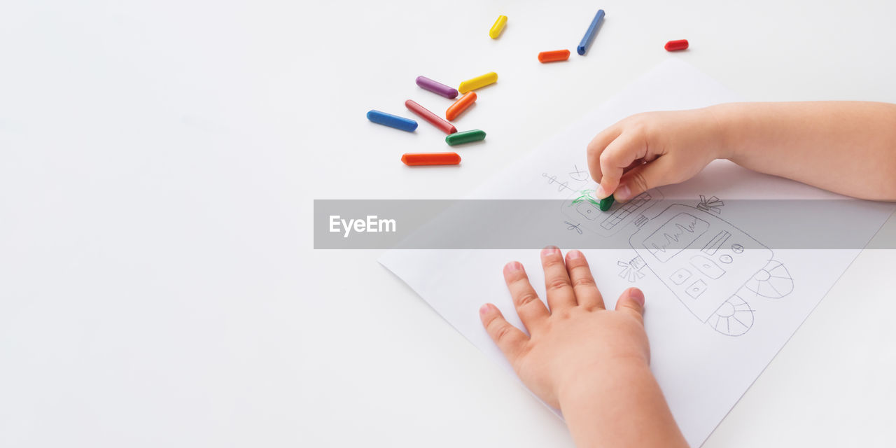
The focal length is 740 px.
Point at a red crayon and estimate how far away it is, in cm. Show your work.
Position in the image: (430, 159)
Endpoints: (402, 159), (460, 157)
Span in pixels = √((460 − 402)² + (159 − 157)²) = 58 px
Real span ≈ 3.5 cm
Distance from the camera = focal length × real span / span in pixels = 740 × 3.5 / 58 = 44.7 cm
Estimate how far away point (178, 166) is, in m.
0.453
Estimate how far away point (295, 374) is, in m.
0.361
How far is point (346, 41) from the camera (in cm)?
52.7
